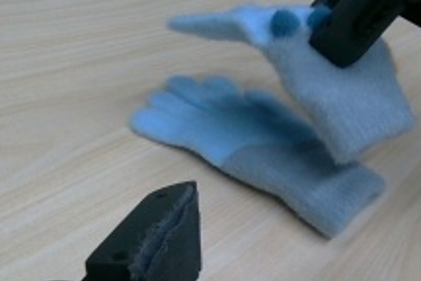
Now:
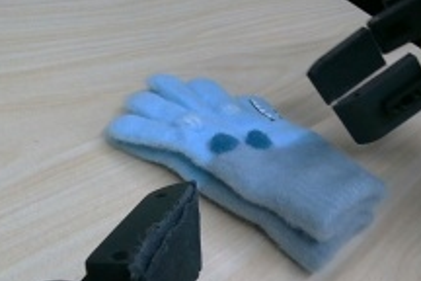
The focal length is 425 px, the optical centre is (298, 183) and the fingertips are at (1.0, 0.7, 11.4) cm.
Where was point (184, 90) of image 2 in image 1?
[197, 89]
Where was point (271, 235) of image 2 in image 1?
[291, 205]
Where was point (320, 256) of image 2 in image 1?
[338, 221]
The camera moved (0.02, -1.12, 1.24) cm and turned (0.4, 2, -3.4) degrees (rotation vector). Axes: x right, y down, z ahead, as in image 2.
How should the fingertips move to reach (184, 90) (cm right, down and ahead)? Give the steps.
Same point in image 1: (197, 89)
Lens distortion: small
Corrected for the turn = (197, 89) rotated by (-0.4, -2, 3.4) degrees = (187, 85)
Parallax in y = 85 - 90 = -5 px, too small to triangulate
Depth by eye ≈ 22.9 cm
Right of the camera = (x - centre x) × depth / focal length = (184 - 298) × 22.9 / 425 = -6.1 cm
Down from the camera = (y - centre y) × depth / focal length = (90 - 183) × 22.9 / 425 = -5.0 cm
Offset = (right, down, depth) - fingertips = (-6.1, -5.0, 22.9) - (1.0, 0.7, 11.4) = (-7.1, -5.7, 11.5) cm
Is that point where the fingertips would close? no
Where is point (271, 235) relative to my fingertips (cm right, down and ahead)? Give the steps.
Same point in image 1: (291, 205)
Lens distortion: small
Corrected for the turn = (291, 205) rotated by (-0.4, -2, 3.4) degrees = (275, 207)
Parallax in y = 207 - 235 = -28 px
Pixels from centre = 207 - 183 = 24 px
Depth = (focal length × move down - pixels from centre × move ahead) / parallax = (425 × (-1.12) - 24 × 1.24) / (-28) = (-476 - 29.76) / (-28) = -505.76 / (-28) = 18.1 cm
Right of the camera = (x - centre x) × depth / focal length = (271 - 298) × 18.1 / 425 = -1.1 cm
Down from the camera = (y - centre y) × depth / focal length = (235 - 183) × 18.1 / 425 = 2.2 cm
Offset = (right, down, depth) - fingertips = (-1.1, 2.2, 18.1) - (1.0, 0.7, 11.4) = (-2.1, 1.5, 6.7) cm
Is that point where the fingertips would close? no
